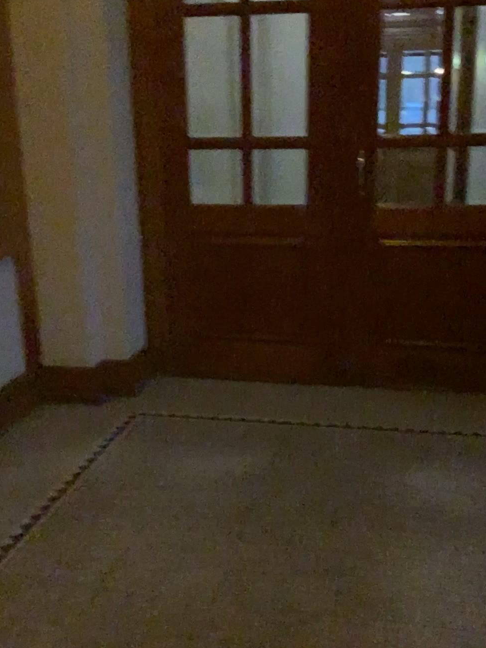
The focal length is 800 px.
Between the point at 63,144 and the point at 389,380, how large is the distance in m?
2.27

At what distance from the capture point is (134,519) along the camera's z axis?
10.5ft

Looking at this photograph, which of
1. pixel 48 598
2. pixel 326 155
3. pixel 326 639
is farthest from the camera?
pixel 326 155

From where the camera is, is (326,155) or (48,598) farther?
(326,155)

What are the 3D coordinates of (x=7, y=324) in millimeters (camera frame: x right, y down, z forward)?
(-1214, 2, 4134)

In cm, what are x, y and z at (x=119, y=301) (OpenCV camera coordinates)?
(-71, -13, 462)

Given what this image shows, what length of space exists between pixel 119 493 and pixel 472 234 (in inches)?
94.9

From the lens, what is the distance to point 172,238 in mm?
4793

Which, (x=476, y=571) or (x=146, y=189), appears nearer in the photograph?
(x=476, y=571)

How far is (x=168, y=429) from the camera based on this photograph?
412 centimetres

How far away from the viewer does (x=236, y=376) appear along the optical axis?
489 centimetres

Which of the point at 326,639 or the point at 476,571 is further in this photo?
the point at 476,571

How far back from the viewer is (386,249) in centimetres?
457

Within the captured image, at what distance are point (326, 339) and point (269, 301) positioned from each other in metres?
0.40

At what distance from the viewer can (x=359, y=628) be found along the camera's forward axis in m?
2.48

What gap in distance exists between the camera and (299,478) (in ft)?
11.7

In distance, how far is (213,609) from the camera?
8.48 ft

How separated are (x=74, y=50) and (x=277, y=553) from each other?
8.97ft

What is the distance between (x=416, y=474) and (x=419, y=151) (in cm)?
183

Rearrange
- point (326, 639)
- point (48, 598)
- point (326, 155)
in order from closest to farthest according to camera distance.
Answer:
point (326, 639), point (48, 598), point (326, 155)

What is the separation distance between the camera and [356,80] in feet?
14.3

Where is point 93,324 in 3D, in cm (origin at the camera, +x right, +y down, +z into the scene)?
(-84, 0, 454)

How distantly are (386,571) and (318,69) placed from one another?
9.08 feet
